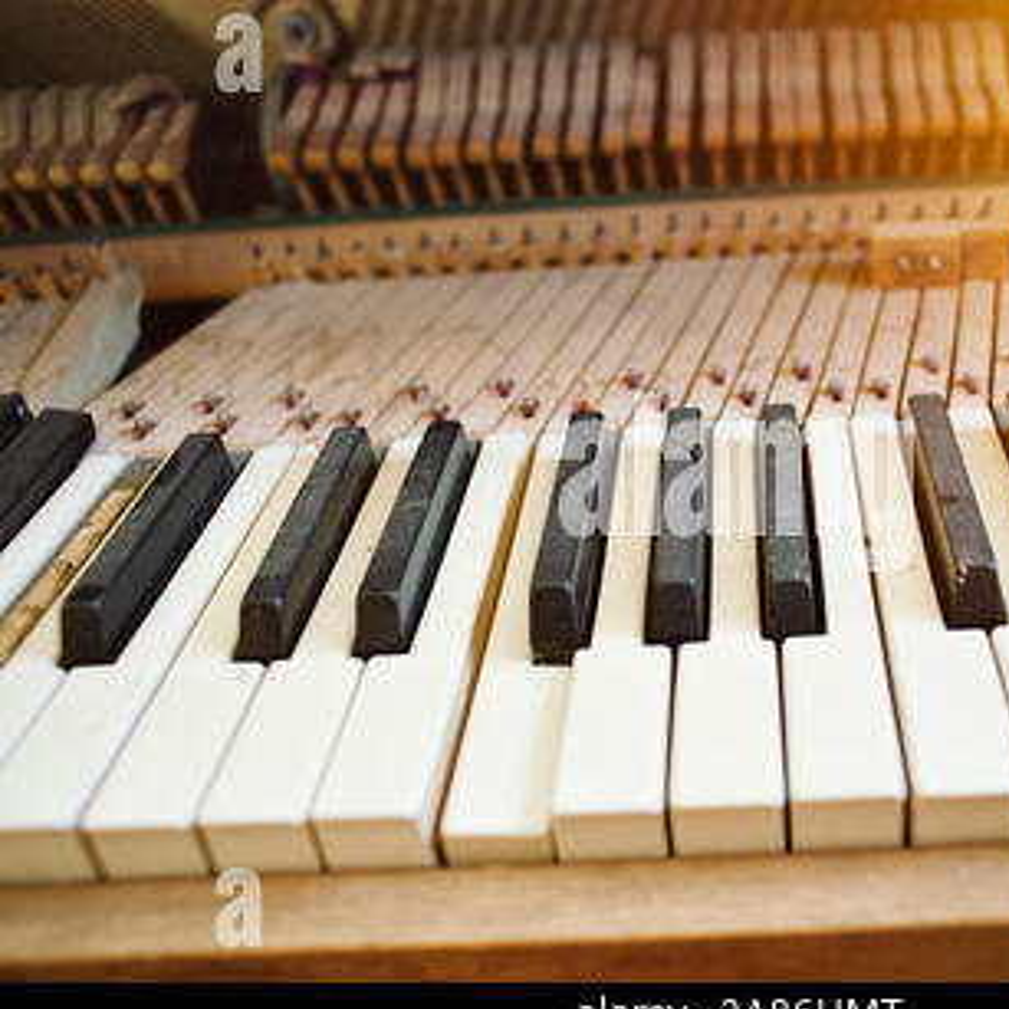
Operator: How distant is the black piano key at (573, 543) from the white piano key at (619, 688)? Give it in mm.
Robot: It comes to 56 millimetres.
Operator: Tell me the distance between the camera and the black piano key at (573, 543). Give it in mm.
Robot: Its depth is about 417 millimetres.
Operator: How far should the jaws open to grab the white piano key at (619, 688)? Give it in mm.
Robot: I'd estimate 23 millimetres.
